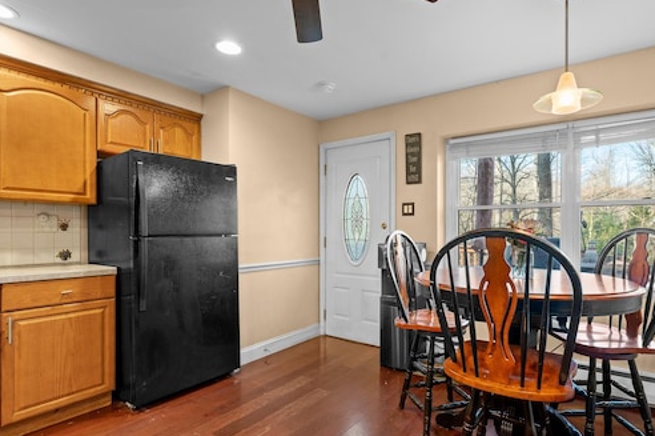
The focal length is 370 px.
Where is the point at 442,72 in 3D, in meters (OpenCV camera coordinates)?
(0.90, -1.12, 2.88)

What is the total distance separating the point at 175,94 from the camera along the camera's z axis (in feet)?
10.8

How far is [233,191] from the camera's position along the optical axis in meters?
2.98

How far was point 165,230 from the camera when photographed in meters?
2.58

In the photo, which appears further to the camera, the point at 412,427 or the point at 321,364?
the point at 321,364

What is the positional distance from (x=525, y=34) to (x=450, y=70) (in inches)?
24.5

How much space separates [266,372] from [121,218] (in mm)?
1563

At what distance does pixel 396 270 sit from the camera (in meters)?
2.24

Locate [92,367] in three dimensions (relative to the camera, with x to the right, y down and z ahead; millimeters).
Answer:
(-1446, 932, 2426)

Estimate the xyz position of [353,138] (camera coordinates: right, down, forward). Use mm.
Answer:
(284, -819, 3907)

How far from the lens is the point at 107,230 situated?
2.73 meters

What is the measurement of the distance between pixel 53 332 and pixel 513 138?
344 centimetres

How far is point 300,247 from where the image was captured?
392 cm

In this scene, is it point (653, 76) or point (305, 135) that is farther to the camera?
point (305, 135)

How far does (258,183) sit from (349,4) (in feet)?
5.90

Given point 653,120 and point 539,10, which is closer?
point 539,10

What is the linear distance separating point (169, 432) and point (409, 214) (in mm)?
2454

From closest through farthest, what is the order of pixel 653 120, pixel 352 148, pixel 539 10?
pixel 539 10 < pixel 653 120 < pixel 352 148

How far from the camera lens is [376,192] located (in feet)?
12.3

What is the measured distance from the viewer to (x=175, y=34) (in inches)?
97.6

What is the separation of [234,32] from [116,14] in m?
0.63

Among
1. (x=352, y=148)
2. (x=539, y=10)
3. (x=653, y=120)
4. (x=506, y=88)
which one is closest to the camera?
(x=539, y=10)

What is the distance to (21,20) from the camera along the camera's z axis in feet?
7.87
